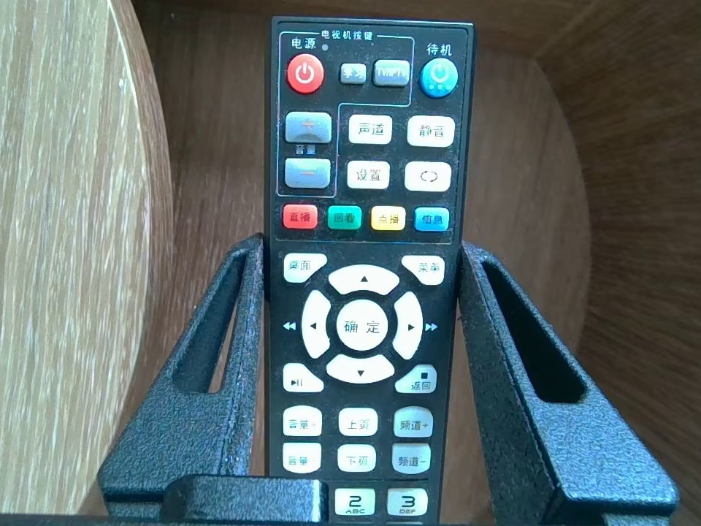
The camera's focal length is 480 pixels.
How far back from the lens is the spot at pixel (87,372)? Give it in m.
0.147 m.
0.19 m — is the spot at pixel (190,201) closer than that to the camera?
No.
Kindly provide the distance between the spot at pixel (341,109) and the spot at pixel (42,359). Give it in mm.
123 mm.
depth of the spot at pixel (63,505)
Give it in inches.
5.7 in.
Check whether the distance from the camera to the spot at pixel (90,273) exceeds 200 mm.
No.
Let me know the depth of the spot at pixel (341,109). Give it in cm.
10.9 cm.
